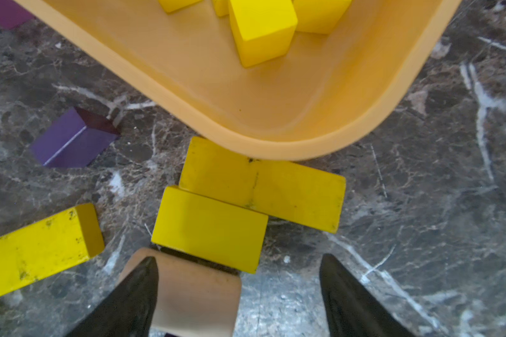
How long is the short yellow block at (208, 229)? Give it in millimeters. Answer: 59 millimeters.
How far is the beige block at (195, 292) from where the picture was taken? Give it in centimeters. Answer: 10.4 centimeters.
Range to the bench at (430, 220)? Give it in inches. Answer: 5.1 inches.
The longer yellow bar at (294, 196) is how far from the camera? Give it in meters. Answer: 0.118 meters.
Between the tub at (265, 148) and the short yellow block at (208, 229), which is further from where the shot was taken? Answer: The short yellow block.
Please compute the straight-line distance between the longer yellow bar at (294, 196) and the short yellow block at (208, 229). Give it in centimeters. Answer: 5.0 centimeters.
